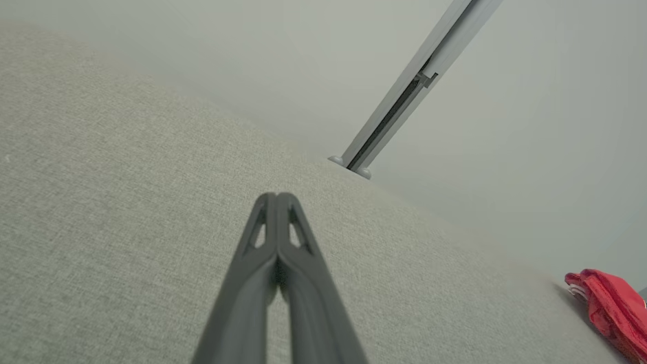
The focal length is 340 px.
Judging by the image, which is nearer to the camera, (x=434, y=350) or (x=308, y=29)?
(x=434, y=350)

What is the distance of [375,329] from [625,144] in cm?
92.8

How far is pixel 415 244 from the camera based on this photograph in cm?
39.6

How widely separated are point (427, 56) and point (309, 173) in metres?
0.480

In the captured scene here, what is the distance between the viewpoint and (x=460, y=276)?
392 mm

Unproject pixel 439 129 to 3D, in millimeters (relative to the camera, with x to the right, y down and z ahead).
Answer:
(273, -126, 831)

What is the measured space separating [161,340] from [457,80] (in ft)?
2.553

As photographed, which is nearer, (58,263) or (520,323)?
(58,263)

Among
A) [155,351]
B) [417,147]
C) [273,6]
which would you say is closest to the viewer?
[155,351]

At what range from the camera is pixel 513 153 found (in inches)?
34.09

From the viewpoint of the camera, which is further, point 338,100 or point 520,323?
point 338,100

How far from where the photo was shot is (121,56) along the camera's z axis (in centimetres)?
70.7

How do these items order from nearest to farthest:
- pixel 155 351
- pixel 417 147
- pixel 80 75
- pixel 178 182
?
1. pixel 155 351
2. pixel 178 182
3. pixel 80 75
4. pixel 417 147

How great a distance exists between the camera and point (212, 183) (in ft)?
0.920

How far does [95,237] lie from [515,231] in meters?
1.072

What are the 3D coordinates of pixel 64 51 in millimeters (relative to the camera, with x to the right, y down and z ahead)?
(-288, -147, 343)

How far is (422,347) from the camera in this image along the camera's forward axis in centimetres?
26.7

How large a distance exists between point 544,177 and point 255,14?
0.805 metres

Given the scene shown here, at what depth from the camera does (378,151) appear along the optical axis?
0.862 m

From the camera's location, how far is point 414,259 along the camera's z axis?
14.41 inches

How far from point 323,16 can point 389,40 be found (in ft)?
0.472

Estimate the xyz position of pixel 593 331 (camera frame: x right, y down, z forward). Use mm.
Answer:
(386, 214, 488)

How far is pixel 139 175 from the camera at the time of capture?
9.49 inches
